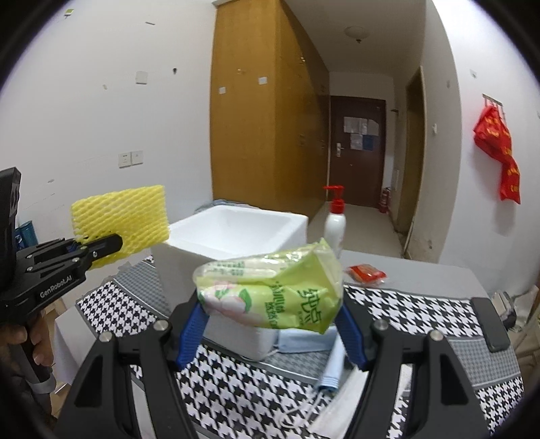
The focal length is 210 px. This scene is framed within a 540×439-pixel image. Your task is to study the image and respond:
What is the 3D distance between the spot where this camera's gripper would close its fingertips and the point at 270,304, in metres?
0.041

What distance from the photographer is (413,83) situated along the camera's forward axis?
4.765 feet

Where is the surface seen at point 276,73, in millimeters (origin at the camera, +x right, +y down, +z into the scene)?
(48, -1130, 1177)

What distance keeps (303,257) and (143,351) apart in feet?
0.262

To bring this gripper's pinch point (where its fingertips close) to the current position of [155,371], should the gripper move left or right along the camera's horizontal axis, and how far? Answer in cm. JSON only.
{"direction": "left", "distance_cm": 3.9}

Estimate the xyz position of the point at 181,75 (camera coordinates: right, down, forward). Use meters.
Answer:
(-0.640, -1.117, 1.083)

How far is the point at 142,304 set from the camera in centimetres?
33.8

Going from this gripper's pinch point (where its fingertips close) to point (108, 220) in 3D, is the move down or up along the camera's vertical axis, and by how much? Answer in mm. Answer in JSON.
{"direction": "up", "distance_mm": 46}

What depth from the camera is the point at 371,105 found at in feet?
9.387

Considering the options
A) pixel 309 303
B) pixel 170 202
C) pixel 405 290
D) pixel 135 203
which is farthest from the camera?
pixel 170 202

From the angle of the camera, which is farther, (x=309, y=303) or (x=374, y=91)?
(x=374, y=91)

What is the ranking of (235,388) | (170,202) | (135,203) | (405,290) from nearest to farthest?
1. (135,203)
2. (235,388)
3. (405,290)
4. (170,202)

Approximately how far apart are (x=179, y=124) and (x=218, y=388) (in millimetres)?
1511

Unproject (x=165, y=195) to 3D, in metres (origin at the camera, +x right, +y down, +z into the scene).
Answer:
(-0.714, -0.236, 1.275)

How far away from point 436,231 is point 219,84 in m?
2.032

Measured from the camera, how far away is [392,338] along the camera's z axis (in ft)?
0.205

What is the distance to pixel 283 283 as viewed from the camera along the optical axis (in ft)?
0.305

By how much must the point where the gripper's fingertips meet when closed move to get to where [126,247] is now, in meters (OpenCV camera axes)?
(-0.155, -0.018, 0.052)

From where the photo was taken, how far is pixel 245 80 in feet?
4.116

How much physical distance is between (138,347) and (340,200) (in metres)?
0.382

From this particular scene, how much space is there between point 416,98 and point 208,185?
257.7 cm

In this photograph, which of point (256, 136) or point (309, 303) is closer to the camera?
point (309, 303)

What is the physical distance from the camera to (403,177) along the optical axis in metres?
2.259

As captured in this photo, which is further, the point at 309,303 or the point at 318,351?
the point at 318,351

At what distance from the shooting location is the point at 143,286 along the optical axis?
1.271 feet

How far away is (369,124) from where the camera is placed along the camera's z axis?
3028 millimetres

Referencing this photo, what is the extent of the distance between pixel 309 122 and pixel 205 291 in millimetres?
2406
